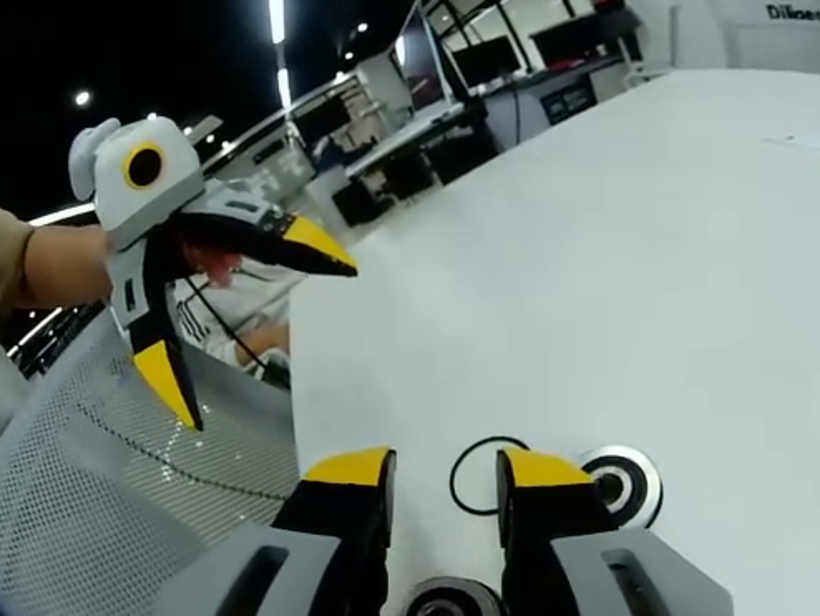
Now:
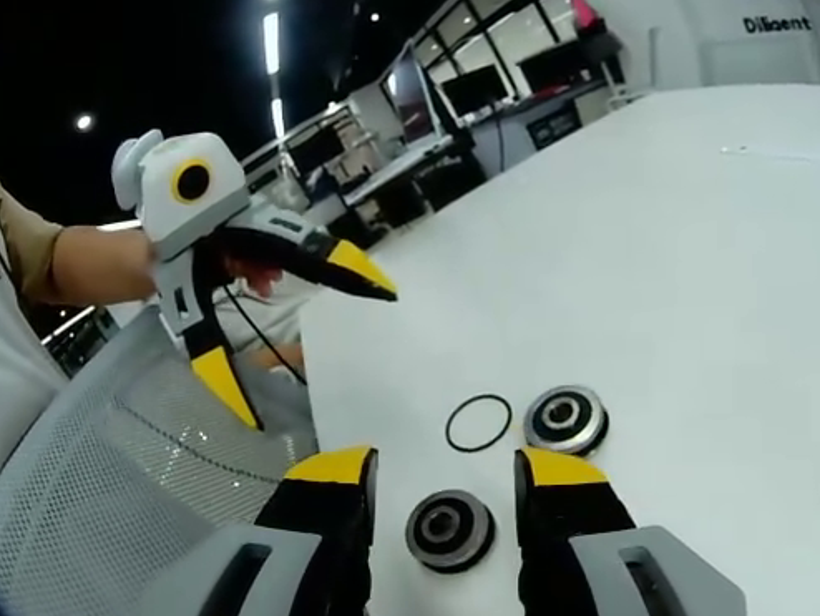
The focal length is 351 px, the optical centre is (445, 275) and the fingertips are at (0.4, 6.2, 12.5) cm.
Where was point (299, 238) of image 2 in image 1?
[255, 218]
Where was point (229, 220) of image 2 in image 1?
[185, 205]
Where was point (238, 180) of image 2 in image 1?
[191, 163]
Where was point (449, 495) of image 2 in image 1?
[446, 584]
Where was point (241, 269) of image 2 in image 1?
[199, 256]
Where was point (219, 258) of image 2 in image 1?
[178, 245]
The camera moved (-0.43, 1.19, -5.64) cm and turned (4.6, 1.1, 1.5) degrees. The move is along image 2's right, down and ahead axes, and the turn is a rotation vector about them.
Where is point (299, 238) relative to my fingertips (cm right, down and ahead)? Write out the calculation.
In image 1: (255, 218)
Lens distortion: too large to triangulate
Estimated depth: about 19.9 cm
Right of the camera: about -8.9 cm
Down from the camera: about -2.2 cm
Offset = (right, down, depth) - fingertips = (-8.9, -2.2, 19.9) - (0.4, 6.2, 12.5) = (-9.3, -8.4, 7.4) cm
If I closed now, would that point be between the fingertips? no
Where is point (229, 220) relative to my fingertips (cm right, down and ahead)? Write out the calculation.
In image 1: (185, 205)
Lens distortion: too large to triangulate
Estimated depth: about 19.4 cm
Right of the camera: about -13.9 cm
Down from the camera: about -3.6 cm
Offset = (right, down, depth) - fingertips = (-13.9, -3.6, 19.4) - (0.4, 6.2, 12.5) = (-14.3, -9.8, 6.9) cm
If I closed now, would that point be between the fingertips? no
